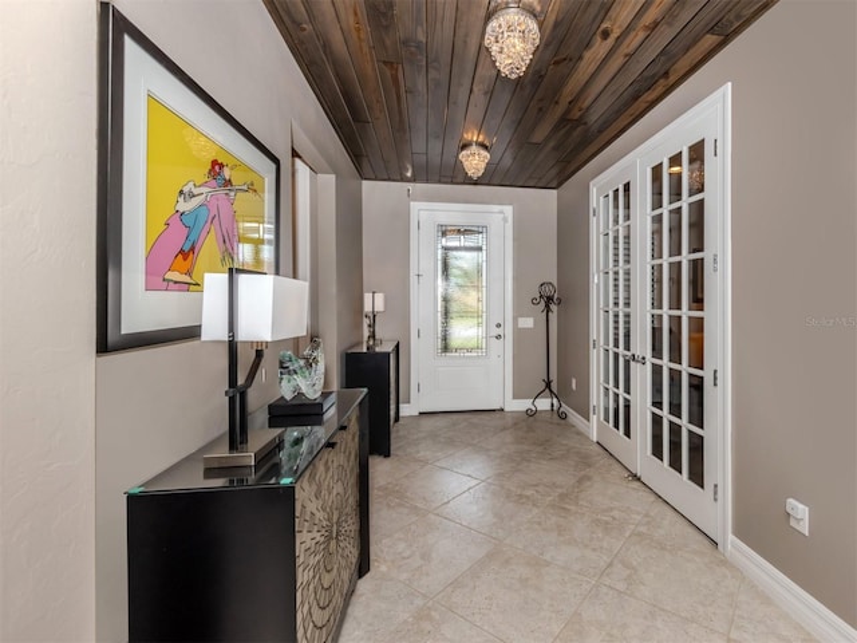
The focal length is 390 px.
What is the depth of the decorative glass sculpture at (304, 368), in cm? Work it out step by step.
Endpoints: (313, 337), (313, 399)
True size ≈ 24.6 cm
Size in the image = 399 - 337 = 62 px
Distance = focal length × true size / size in the image = 390 × 24.6 / 62 = 154.7 cm
